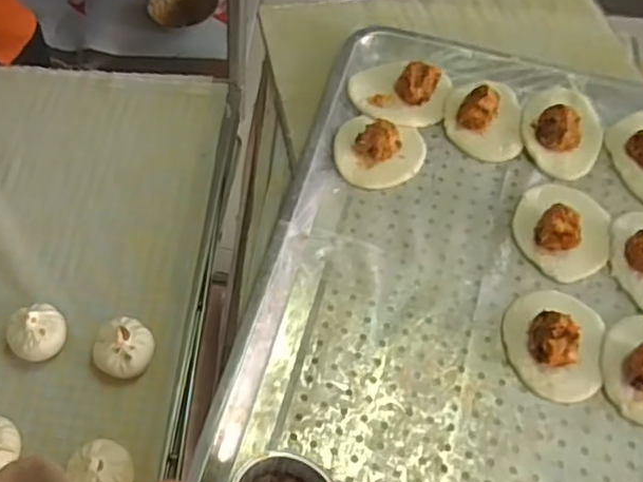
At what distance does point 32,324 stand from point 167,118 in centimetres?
28.8

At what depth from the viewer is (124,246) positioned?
2.069ft

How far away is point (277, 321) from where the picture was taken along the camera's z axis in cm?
56.4

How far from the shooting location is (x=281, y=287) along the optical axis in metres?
0.58

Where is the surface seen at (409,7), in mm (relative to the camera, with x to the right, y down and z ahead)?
(93, -268, 778)

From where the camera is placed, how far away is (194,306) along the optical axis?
0.60 metres

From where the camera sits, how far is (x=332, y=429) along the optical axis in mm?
534

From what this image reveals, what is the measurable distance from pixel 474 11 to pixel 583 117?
184 mm

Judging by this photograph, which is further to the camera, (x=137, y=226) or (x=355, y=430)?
(x=137, y=226)

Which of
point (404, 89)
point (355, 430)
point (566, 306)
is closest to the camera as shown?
point (355, 430)

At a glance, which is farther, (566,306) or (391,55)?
(391,55)

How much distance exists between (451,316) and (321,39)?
1.125ft

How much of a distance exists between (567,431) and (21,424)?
1.510 feet

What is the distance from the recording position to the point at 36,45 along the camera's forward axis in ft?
3.86

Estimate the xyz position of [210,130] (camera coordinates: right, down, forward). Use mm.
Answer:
(-126, -124, 704)

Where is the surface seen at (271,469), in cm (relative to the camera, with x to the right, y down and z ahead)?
(-4.1, 17.5, 49.0)

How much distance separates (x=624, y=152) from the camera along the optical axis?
692mm

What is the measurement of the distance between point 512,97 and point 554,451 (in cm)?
35.0

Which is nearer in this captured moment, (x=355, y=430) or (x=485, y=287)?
(x=355, y=430)

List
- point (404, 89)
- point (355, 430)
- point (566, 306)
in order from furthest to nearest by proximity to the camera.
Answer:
point (404, 89) > point (566, 306) > point (355, 430)

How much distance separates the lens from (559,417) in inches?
22.53

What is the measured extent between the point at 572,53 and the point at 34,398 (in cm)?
66.1

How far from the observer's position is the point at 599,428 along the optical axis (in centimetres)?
57.0
